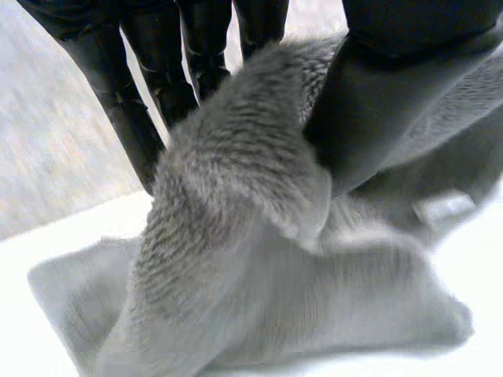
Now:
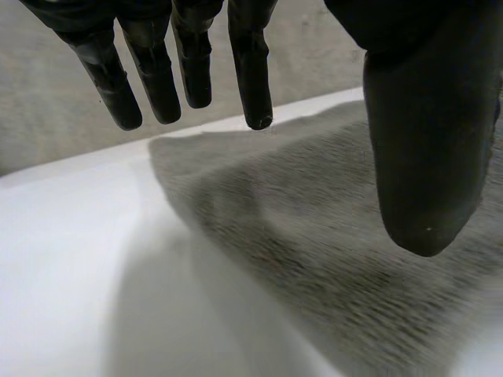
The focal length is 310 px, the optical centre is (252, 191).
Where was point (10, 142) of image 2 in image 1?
out of view
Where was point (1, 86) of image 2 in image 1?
out of view
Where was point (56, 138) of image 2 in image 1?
out of view
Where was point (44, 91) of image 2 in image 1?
out of view
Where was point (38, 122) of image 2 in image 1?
out of view
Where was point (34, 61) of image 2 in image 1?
out of view
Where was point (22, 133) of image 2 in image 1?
out of view
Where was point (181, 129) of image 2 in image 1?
[70, 219]
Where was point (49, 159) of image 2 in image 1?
out of view
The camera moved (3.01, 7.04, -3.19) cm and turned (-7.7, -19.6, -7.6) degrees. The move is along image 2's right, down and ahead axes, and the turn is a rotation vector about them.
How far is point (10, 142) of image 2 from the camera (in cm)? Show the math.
In image 1: out of view, so can't triangulate
Depth by eye ≈ 57.4 cm
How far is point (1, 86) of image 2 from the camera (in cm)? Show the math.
In image 1: out of view, so can't triangulate
Depth by eye ≈ 54.1 cm
